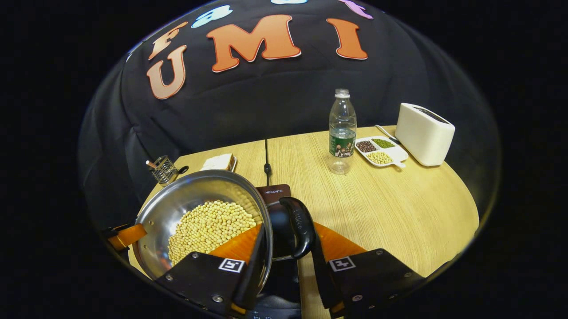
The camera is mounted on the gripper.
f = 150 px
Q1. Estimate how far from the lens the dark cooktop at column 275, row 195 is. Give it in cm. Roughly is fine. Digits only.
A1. 26

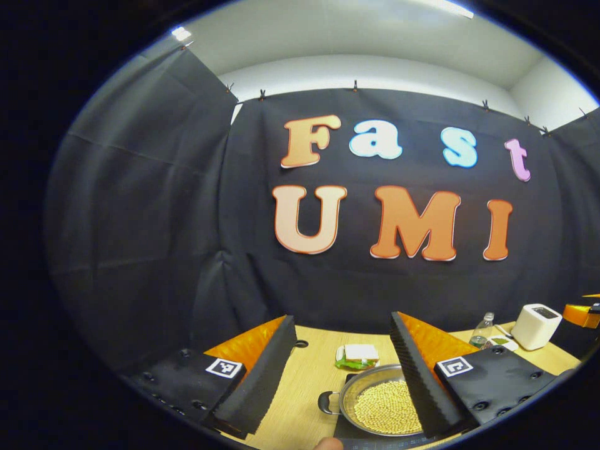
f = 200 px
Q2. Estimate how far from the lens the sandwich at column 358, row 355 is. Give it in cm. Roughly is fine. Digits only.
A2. 46

